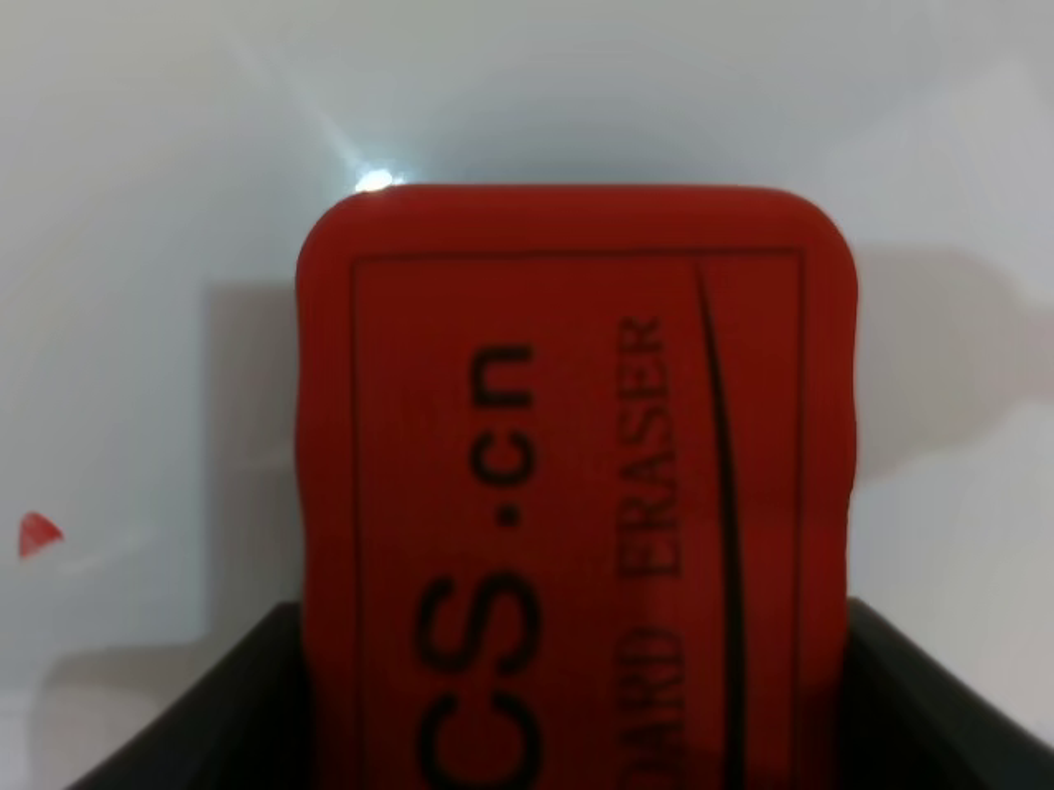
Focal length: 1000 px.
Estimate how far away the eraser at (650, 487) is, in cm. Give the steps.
Real size ≈ 5.0 cm
Edge pixels: (300, 487), (850, 487)
Apparent size = 850 - 300 = 550 px
Distance from the camera = focal length * real size / apparent size = 1000 * 5.0 / 550 = 9.1 cm
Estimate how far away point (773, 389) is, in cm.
9.0
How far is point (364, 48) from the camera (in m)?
0.110
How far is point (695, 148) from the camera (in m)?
0.115
